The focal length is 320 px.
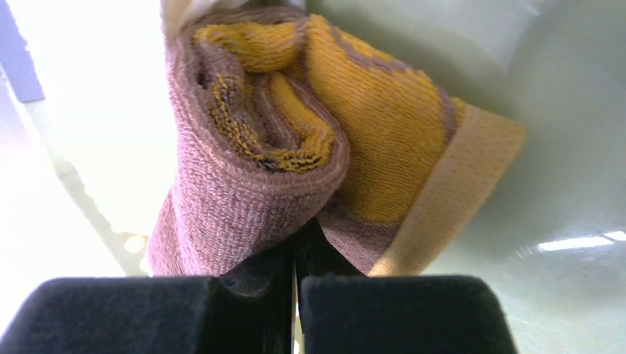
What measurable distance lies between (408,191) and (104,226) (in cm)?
17.0

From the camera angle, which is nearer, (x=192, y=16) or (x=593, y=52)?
(x=593, y=52)

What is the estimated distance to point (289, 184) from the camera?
0.277ft

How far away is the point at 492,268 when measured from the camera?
111 millimetres

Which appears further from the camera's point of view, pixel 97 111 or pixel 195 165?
pixel 97 111

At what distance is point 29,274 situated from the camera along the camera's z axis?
0.885 feet

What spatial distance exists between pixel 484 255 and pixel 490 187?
3.4 centimetres

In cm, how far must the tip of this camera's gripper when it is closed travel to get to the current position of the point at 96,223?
12.1

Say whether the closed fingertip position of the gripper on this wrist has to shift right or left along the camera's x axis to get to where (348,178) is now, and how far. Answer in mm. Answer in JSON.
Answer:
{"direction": "right", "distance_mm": 17}

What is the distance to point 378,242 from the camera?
0.111 metres

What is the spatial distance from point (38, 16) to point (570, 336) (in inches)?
8.07

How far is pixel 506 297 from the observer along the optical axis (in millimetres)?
112

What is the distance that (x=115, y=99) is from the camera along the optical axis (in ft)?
0.380

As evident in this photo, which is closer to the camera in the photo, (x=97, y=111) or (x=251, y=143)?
(x=251, y=143)

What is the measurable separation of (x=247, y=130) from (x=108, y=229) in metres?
0.141

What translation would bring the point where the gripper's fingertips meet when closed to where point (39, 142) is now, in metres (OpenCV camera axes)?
(-0.135, -0.037, 0.013)

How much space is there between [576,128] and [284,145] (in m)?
0.074

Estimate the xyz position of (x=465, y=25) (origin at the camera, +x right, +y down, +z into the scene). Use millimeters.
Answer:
(39, -40, 82)

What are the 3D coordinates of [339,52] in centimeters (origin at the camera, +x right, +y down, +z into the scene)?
(0.7, -3.6, 9.2)

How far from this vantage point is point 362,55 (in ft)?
0.296

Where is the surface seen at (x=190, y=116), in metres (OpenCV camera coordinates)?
(-0.032, -0.016, 0.083)

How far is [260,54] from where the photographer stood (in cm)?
9.4

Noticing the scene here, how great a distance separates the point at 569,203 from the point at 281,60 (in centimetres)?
9.0

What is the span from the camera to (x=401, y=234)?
105 mm

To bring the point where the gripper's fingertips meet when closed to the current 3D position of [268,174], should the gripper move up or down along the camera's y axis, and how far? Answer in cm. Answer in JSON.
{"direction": "up", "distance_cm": 2.0}

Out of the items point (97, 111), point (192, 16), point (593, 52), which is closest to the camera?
point (593, 52)

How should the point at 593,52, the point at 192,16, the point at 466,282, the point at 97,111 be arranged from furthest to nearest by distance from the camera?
the point at 97,111 > the point at 192,16 > the point at 593,52 > the point at 466,282
